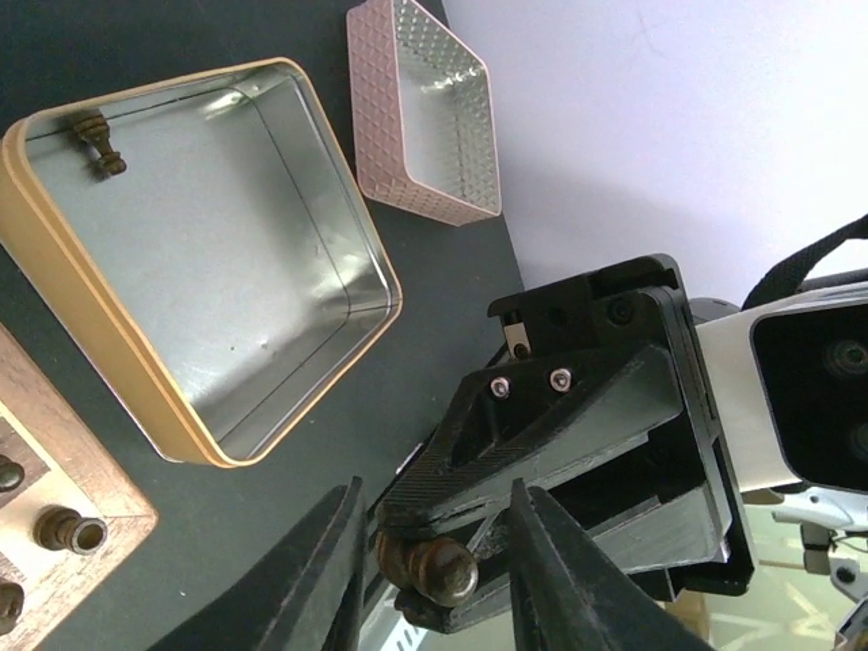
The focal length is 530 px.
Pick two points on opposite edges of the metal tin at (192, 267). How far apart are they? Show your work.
True size ~ 19.5 cm
Edge pixels: (61, 325), (360, 193)
Apparent size = sqrt((360 - 61)**2 + (325 - 193)**2) = 327 px
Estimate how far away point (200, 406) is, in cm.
30.7
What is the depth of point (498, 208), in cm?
56.8
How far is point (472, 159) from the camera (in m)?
0.587
